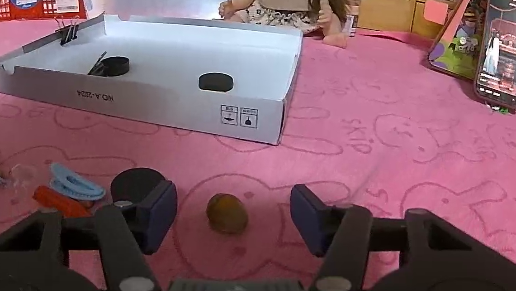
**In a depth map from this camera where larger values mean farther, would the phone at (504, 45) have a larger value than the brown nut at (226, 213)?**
Yes.

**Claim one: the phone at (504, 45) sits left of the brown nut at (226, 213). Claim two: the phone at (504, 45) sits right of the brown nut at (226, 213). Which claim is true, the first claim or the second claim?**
The second claim.

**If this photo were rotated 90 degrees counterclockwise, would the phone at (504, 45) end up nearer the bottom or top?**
Top.

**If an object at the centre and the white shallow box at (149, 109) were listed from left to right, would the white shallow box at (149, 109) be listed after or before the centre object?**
Before.

